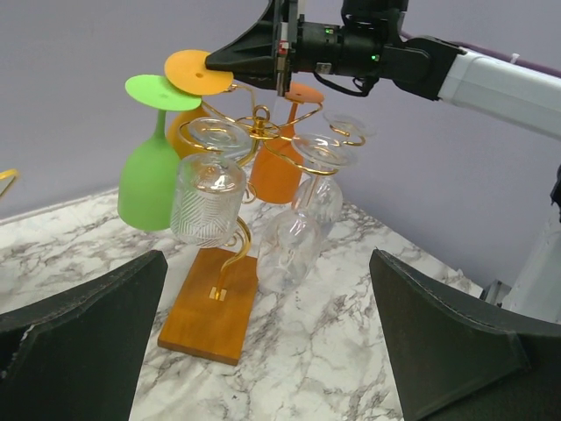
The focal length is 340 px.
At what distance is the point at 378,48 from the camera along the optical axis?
0.400 m

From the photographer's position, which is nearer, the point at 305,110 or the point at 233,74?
the point at 233,74

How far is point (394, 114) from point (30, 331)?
34.24 inches

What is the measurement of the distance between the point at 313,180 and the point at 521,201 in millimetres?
613

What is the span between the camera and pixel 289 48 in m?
0.375

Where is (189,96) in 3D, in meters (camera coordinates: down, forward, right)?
(-0.127, 0.368, -0.101)

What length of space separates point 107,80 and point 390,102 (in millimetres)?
616

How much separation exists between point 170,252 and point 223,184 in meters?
0.380

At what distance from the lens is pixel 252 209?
0.815 m

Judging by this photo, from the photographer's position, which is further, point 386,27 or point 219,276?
point 219,276

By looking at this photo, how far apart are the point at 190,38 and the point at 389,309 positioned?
734mm

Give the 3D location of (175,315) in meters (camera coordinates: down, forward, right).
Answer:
(0.153, 0.521, -0.164)

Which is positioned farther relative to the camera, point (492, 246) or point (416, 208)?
point (416, 208)

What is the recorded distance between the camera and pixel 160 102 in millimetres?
341

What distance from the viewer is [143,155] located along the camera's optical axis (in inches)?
15.19

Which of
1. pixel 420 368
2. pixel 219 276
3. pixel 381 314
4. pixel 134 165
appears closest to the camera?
pixel 420 368

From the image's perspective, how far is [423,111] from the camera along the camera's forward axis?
0.787 metres

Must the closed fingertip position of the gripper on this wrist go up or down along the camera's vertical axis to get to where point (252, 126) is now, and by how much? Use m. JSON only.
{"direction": "up", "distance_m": 0.121}

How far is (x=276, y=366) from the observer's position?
1.701 ft

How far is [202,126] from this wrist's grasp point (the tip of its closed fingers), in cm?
20.0

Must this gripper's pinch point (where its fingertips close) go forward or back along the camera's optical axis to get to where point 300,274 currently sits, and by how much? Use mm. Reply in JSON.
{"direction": "forward", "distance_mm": 253}

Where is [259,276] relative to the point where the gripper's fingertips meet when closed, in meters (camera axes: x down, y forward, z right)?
(0.055, 0.262, -0.021)

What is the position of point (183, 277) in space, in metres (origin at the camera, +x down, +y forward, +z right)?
(0.111, 0.607, -0.177)

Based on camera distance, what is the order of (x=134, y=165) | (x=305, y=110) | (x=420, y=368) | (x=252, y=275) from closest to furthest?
(x=420, y=368)
(x=134, y=165)
(x=252, y=275)
(x=305, y=110)

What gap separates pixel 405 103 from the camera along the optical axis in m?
0.807

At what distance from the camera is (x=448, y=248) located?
86.0 cm
